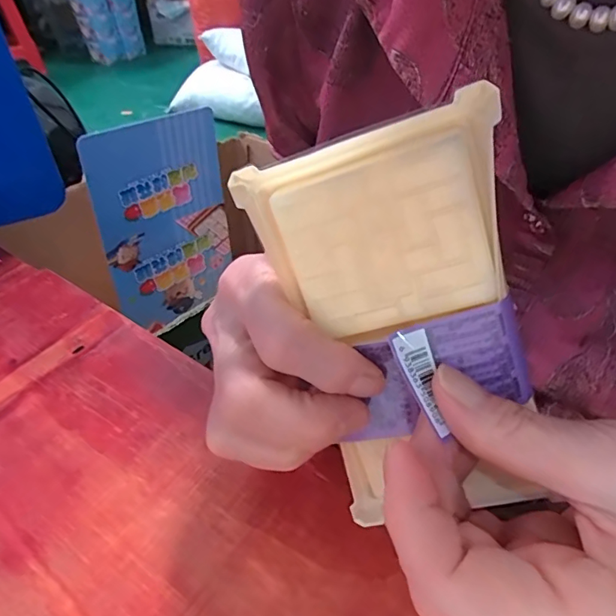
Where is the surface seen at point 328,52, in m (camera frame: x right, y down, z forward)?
(0.011, -0.137, 0.255)

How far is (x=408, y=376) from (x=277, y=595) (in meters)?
0.10

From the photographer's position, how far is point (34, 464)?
225mm

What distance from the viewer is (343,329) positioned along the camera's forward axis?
0.524 feet

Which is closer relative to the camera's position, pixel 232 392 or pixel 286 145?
pixel 232 392

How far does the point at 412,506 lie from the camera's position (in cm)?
11.9

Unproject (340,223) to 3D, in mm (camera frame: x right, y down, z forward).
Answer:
(10, -26, 146)

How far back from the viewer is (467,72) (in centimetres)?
18.4

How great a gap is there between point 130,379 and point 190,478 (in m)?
0.07

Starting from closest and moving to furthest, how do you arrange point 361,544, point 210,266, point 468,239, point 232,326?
1. point 468,239
2. point 232,326
3. point 361,544
4. point 210,266

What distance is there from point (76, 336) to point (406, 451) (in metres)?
0.23

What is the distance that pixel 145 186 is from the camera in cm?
45.6

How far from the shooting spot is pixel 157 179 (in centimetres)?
46.2

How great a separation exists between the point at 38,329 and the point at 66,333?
0.02 meters

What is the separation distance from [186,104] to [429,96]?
8.230 feet

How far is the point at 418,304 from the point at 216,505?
0.426 feet

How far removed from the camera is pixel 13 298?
0.32 metres

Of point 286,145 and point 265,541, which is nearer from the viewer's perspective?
point 265,541

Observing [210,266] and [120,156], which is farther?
[210,266]

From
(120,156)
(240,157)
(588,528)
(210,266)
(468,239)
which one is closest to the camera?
(588,528)

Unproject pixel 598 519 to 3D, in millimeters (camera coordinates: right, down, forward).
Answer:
(70, 51, 115)

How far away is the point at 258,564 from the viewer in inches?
7.55

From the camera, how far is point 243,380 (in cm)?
15.0
